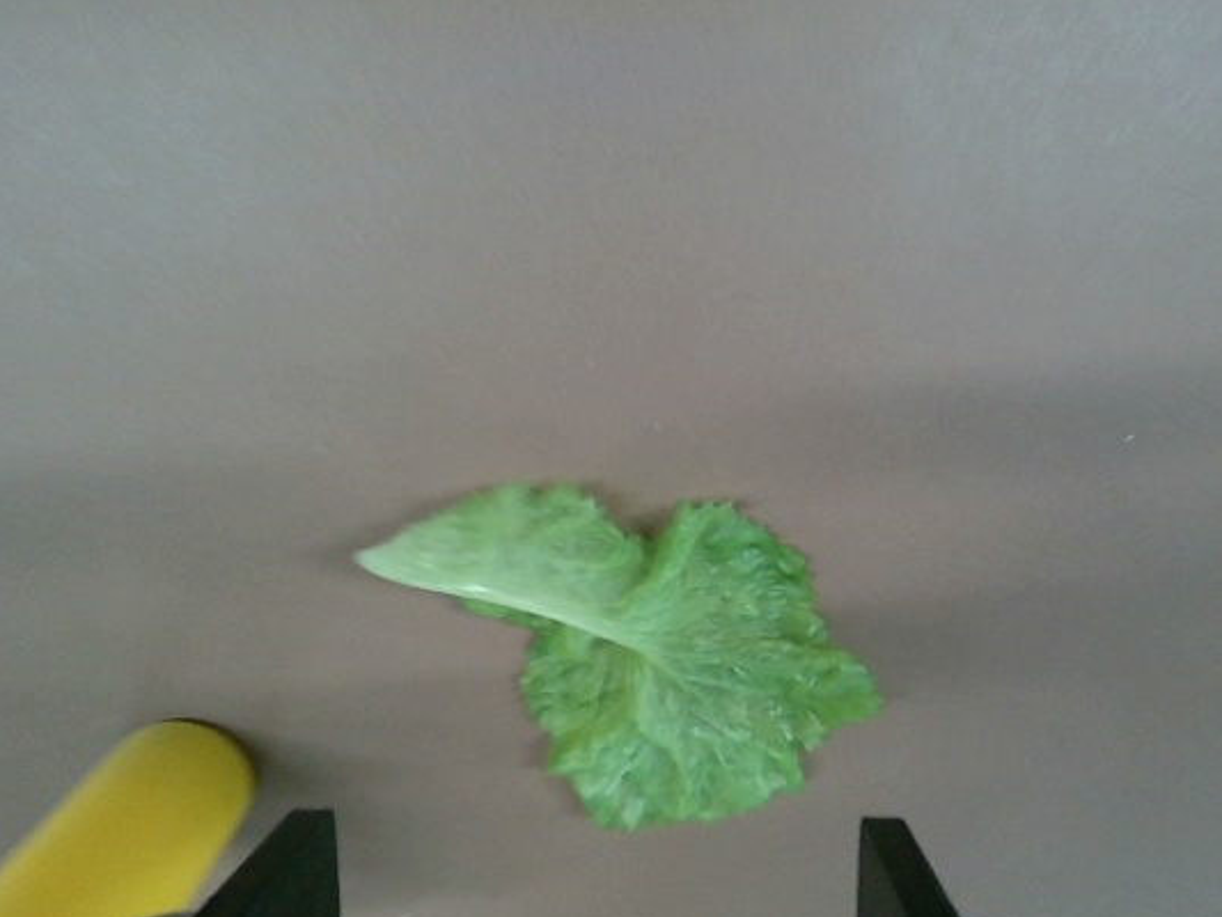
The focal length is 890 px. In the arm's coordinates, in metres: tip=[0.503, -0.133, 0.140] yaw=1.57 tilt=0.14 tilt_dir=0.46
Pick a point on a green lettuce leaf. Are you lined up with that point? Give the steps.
Green lettuce leaf: at (686, 675)
Spot straight below the gripper: (600, 613)
Offset right in the picture ≈ 0.027 m
Offset up in the picture ≈ -0.025 m
Picture right, in the arm's axes = (cos(yaw), sin(yaw)) = (cos(1.57), sin(1.57)) = (0.001, 1.000)
Picture up, in the arm's axes = (-sin(yaw), cos(yaw)) = (-1.000, 0.001)
Move = offset right × picture right + offset up × picture up = 0.027 × (0.001, 1.000) + (-0.025) × (-1.000, 0.001) = (0.025, 0.027) m
New position = tip + move = (0.503, -0.133) + (0.025, 0.027) = (0.528, -0.106) m
Length of the move = √(0.025² + 0.027²) = 0.037 m
Lined up (within 0.02 m)? 0.037 ≥ 0.02, so no
